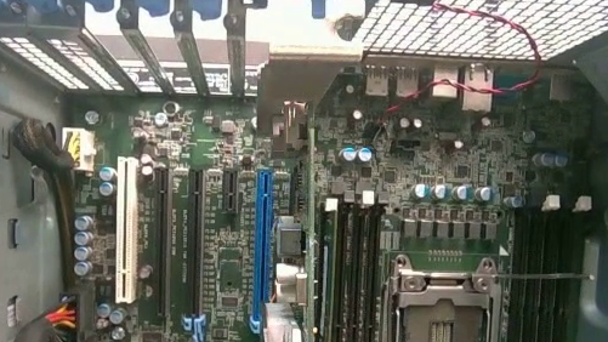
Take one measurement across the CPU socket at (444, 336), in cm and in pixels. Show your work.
Physical size ≈ 7.7 cm
Endpoints: (381, 334), (498, 338)
Size in pixels = √((498 - 381)² + (338 - 334)²) = 117 px
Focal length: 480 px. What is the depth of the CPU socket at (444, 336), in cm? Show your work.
Distance = focal length × physical size / size in pixels = 480 × 7.7 / 117 = 31.6 cm
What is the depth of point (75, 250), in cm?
28.4
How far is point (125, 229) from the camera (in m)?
0.280
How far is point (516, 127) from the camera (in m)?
0.297
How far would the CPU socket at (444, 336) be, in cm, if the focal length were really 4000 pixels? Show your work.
Distance = focal length × physical size / size in pixels = 4000 × 7.7 / 117 = 263.2 cm
